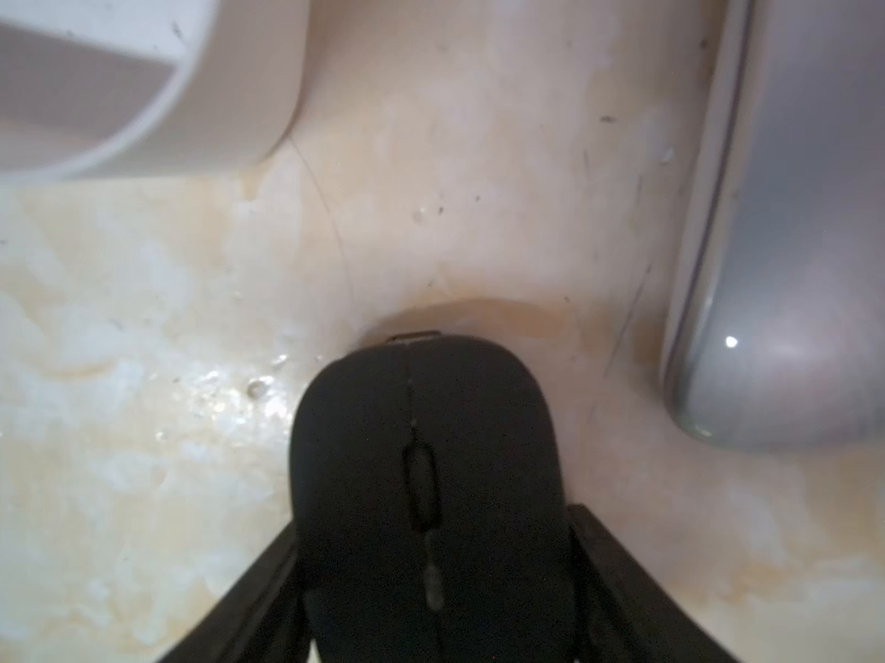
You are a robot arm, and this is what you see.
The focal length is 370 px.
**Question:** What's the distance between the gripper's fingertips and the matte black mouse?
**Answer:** 32 millimeters

